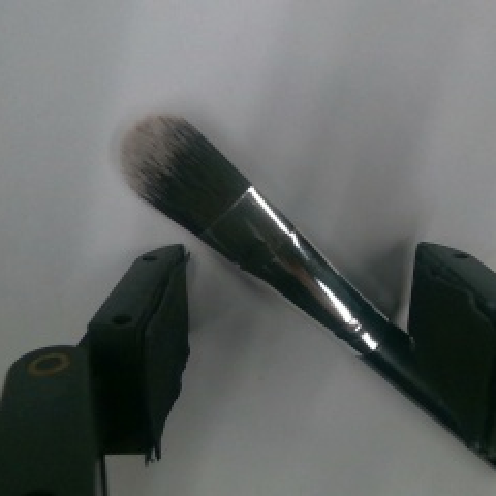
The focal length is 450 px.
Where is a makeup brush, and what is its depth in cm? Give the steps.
Location: (178, 172)
Endpoints: (133, 129), (409, 396)
Size in pixels = √((409 − 133)² + (396 − 129)²) = 384 px
Actual size ≈ 8.0 cm
Depth = focal length × actual size ÷ size in pixels = 450 × 8.0 ÷ 384 = 9.4 cm
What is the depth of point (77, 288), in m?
0.102
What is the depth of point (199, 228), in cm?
9.4
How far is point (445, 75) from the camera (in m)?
0.092
